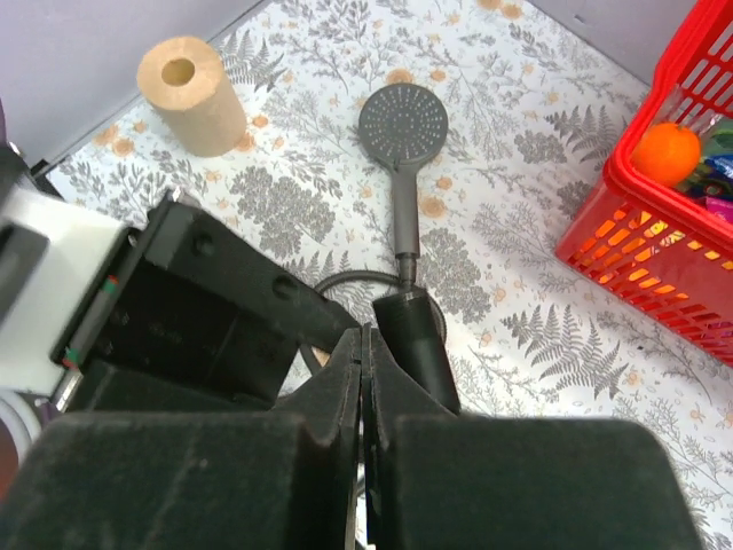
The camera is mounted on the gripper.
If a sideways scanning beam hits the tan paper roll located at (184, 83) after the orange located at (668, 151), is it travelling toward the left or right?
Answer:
left
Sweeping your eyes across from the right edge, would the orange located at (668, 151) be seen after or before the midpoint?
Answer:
before
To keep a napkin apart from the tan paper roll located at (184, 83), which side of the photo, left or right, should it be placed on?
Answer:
right
